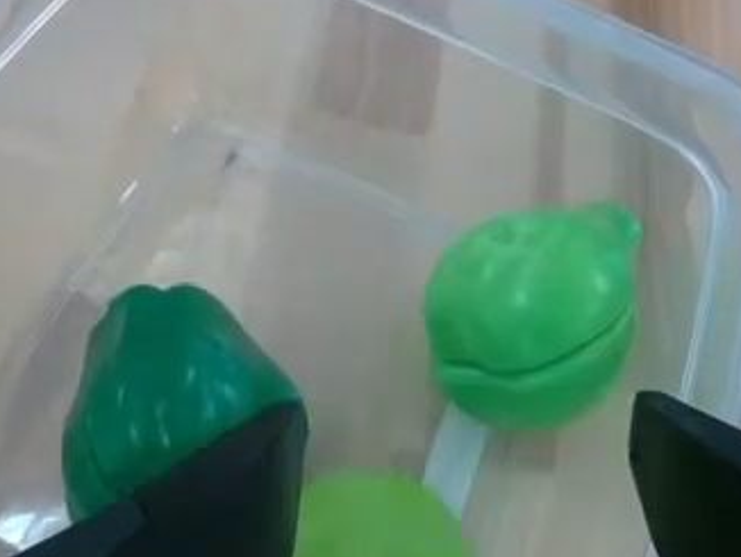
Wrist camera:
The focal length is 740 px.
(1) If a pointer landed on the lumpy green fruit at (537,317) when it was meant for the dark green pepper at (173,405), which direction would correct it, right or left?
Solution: left
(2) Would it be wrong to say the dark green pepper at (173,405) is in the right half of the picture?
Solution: yes
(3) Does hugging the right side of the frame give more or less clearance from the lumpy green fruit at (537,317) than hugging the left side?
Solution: less
